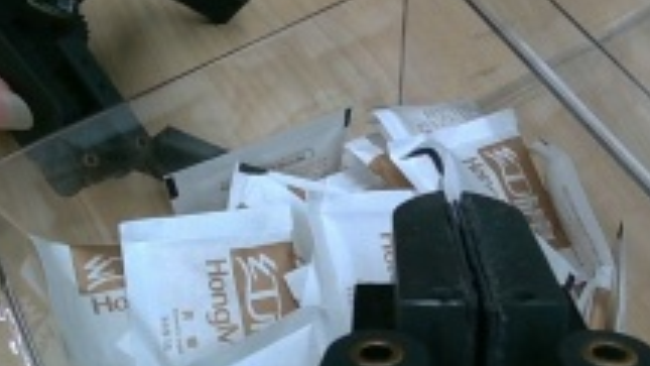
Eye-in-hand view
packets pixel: column 210, row 282
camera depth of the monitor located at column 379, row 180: not in frame
